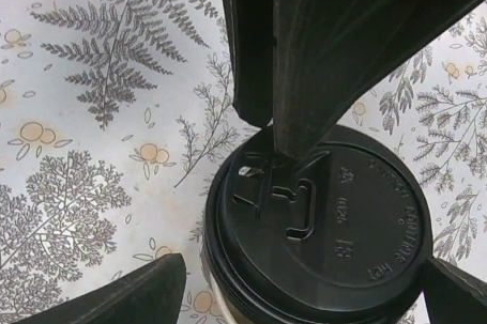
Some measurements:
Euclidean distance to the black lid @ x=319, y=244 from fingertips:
11 mm
